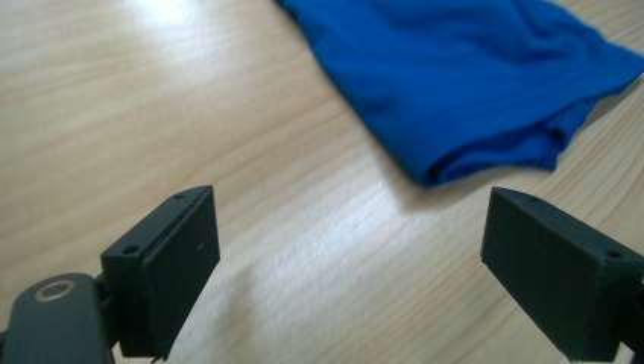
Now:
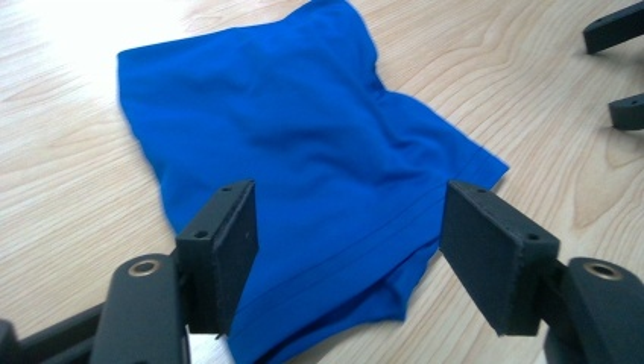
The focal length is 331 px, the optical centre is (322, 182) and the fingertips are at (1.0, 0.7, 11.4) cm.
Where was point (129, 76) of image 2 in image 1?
out of view
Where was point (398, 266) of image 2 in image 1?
[558, 113]
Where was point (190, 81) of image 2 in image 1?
out of view
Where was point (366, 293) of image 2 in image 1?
[526, 133]
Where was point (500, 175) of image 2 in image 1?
[637, 75]
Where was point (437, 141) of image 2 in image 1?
[576, 36]
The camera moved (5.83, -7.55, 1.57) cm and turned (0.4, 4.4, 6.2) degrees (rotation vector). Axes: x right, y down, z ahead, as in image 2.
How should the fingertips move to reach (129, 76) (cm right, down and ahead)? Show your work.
Match in image 1: out of view, so can't triangulate
Estimated depth: about 21.3 cm
Right of the camera = (x - centre x) * depth / focal length = (129 - 322) * 21.3 / 331 = -12.4 cm
Down from the camera = (y - centre y) * depth / focal length = (76 - 182) * 21.3 / 331 = -6.8 cm
From the fingertips = (right, down, depth) - fingertips = (-12.4, -6.8, 21.3) - (1.0, 0.7, 11.4) = (-13.4, -7.5, 9.9) cm
Between the fingers? no
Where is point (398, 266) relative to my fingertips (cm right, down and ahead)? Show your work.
Match in image 1: (558, 113)
Lens distortion: small
Without the rotation = (558, 113) rotated by (-0.4, -4.4, -6.2) degrees = (513, 96)
Shift in y = 96 - 266 = -170 px
Pixels from centre = 96 - 182 = -86 px
Depth = (focal length * move down - pixels from centre * move ahead) / shift = (331 * (-7.55) - (-86) * 1.57) / (-170) = (-2499.05 - (-135.02)) / (-170) = -2364.03 / (-170) = 13.9 cm
Right of the camera = (x - centre x) * depth / focal length = (398 - 322) * 13.9 / 331 = 3.2 cm
Down from the camera = (y - centre y) * depth / focal length = (266 - 182) * 13.9 / 331 = 3.5 cm
From the fingertips = (right, down, depth) - fingertips = (3.2, 3.5, 13.9) - (1.0, 0.7, 11.4) = (2.2, 2.8, 2.5) cm
Between the fingers? no
